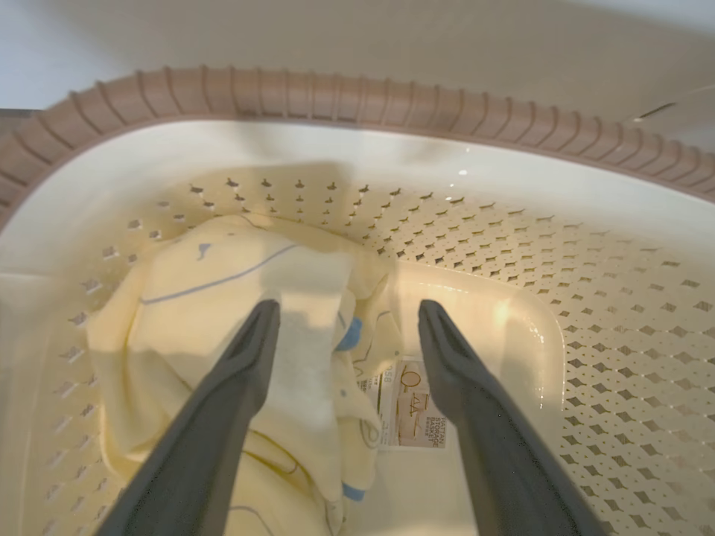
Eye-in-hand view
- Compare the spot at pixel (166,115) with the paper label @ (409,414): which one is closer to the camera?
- The spot at pixel (166,115)
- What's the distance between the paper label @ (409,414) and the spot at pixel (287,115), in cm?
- ~20.2cm
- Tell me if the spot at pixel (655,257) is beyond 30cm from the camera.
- No
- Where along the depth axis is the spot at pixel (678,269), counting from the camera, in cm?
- ~13.6cm
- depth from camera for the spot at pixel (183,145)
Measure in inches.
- ~4.1in
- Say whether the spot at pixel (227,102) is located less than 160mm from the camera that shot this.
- Yes
